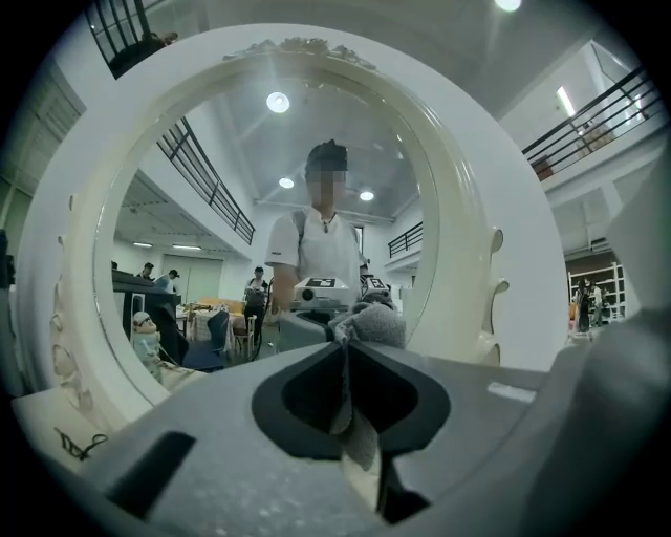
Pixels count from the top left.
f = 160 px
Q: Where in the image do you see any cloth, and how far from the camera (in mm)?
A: (372, 321), 114 mm
